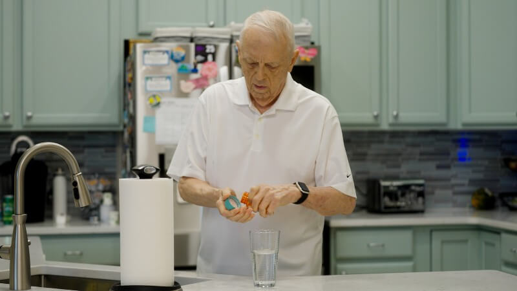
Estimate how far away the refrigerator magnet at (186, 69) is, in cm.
324.4
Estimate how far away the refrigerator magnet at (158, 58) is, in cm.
323.2
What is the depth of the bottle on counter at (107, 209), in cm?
355.9
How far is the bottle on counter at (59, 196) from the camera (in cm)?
361.5
